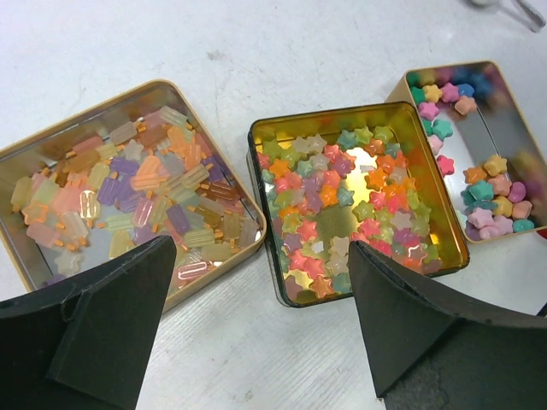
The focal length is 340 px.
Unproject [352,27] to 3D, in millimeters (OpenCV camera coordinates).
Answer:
(102, -229, 422)

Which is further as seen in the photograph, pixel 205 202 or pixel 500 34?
pixel 500 34

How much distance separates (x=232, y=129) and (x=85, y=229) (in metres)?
0.176

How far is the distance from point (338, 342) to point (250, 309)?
87 mm

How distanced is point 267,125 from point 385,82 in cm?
18.0

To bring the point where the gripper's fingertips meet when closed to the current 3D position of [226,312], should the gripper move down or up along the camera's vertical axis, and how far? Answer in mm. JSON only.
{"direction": "down", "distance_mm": 78}

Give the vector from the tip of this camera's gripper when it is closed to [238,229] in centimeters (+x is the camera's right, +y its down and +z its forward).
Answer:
(-2.6, 0.2, 16.6)

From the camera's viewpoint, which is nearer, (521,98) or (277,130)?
(277,130)

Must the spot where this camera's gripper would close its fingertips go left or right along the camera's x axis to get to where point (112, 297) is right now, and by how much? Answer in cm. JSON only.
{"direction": "left", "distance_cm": 4.0}

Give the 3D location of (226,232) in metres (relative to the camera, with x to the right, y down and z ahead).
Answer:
(-0.042, 0.022, 0.315)

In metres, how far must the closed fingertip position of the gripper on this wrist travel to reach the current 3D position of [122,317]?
0.065

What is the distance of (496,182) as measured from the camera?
0.358 metres

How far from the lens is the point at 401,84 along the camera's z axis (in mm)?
355

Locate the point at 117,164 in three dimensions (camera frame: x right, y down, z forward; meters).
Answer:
(-0.151, -0.044, 0.328)

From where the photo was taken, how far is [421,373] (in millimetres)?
77

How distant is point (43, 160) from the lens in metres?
0.312

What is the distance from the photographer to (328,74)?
39.8 cm

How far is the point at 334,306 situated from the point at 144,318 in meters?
0.235

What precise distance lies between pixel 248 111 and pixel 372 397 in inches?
12.24

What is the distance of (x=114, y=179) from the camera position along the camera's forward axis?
1.065 feet

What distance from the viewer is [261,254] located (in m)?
0.328

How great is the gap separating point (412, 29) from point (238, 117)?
263 millimetres

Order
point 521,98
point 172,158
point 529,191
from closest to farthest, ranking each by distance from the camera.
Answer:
point 172,158 < point 529,191 < point 521,98

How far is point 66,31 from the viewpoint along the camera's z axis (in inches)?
14.90

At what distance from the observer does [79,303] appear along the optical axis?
79 mm

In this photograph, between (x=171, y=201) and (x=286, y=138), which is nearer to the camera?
(x=171, y=201)

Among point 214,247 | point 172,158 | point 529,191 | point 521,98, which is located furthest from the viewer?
point 521,98
